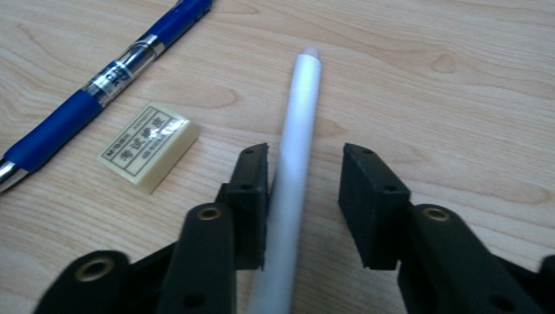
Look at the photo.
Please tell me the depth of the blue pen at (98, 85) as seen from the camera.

12.6 cm from the camera.

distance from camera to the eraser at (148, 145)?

Maybe 10.8 cm.

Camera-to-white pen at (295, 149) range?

Close to 11.0 cm.

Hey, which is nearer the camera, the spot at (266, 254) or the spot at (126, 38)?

Going with the spot at (266, 254).

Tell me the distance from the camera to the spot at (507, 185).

11.2 cm from the camera.

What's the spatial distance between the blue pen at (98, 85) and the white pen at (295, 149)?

Around 9.2 cm.

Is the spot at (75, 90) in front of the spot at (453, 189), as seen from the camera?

no

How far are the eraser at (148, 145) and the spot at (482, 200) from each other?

It comes to 13.0 cm.

